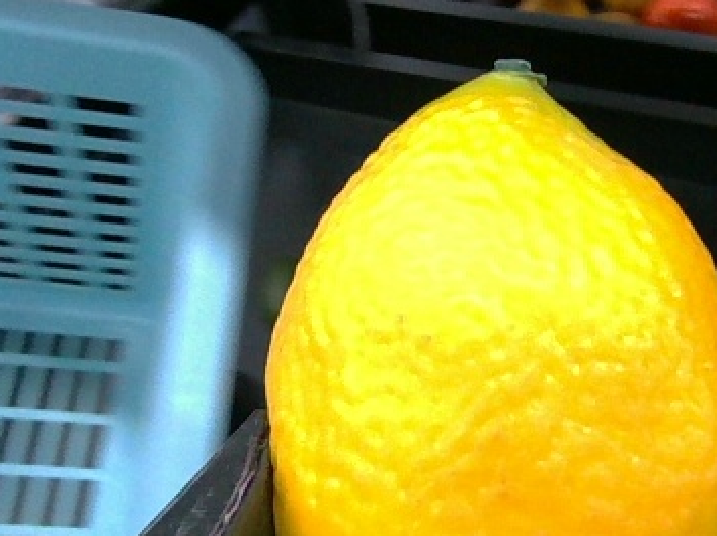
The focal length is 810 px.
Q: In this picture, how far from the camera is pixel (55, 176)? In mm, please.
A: 362
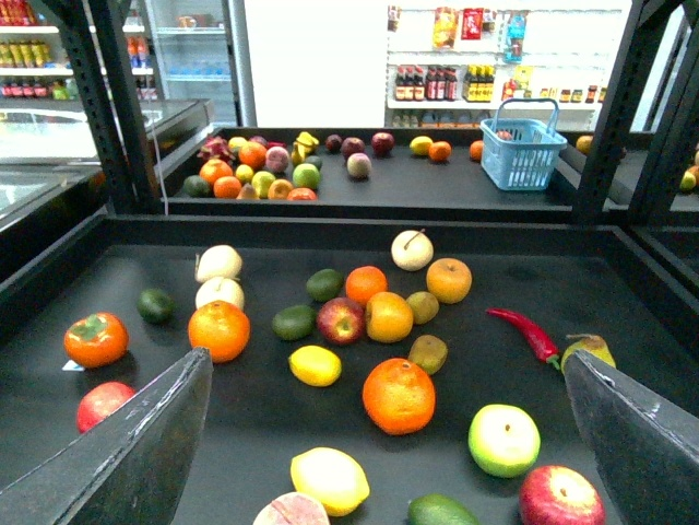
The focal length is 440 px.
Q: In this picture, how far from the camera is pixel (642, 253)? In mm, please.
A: 882
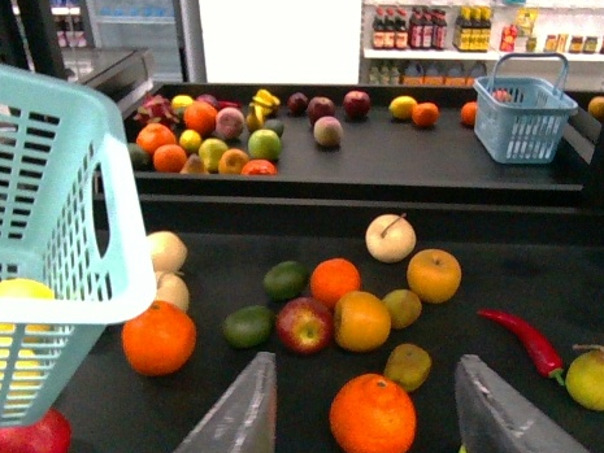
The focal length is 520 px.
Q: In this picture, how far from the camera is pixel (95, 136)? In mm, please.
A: 481
